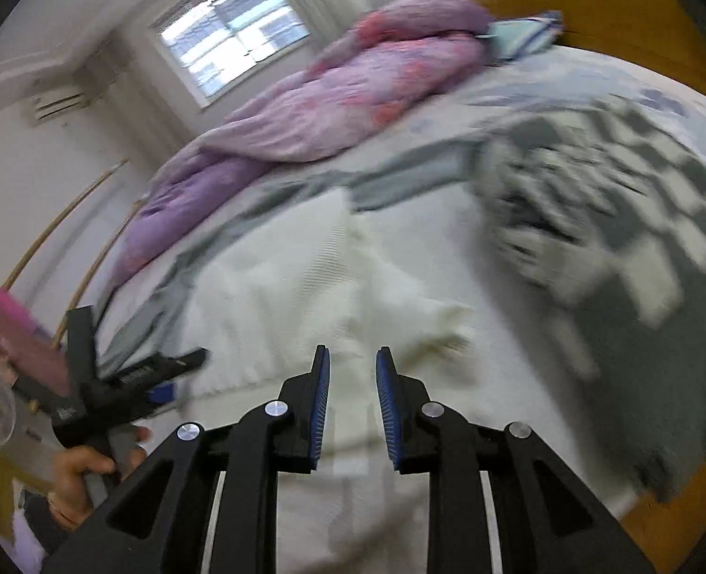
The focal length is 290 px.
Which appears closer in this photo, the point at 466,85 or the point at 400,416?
the point at 400,416

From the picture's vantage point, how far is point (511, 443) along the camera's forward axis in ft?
0.21

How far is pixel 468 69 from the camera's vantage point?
60.5 cm

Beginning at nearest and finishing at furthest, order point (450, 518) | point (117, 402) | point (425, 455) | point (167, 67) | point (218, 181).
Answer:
point (450, 518) < point (425, 455) < point (117, 402) < point (218, 181) < point (167, 67)

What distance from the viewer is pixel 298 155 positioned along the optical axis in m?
0.68

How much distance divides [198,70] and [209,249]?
10.033ft

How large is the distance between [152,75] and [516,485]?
363.1cm

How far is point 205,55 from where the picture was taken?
208.4 cm

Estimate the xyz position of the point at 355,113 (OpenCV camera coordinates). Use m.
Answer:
(0.007, -0.414, 0.609)

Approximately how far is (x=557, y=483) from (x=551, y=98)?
29.60 inches

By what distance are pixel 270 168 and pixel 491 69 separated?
0.77 m

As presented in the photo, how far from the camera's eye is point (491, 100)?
54.2 cm

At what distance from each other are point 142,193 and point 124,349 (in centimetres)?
276.7

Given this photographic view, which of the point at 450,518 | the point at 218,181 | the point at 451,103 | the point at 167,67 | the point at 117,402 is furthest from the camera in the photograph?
the point at 167,67

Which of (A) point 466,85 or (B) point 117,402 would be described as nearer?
(B) point 117,402

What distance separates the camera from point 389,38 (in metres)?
0.61

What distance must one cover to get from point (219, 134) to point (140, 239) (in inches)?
19.32

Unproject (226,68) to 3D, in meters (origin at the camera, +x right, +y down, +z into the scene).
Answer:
(-1.338, -2.360, 2.260)

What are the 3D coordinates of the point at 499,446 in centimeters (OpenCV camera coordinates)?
(4.4, 4.7, 6.9)

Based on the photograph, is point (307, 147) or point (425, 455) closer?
point (425, 455)

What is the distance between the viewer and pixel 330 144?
640mm

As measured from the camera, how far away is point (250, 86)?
239.4cm

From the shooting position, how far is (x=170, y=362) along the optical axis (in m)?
0.22
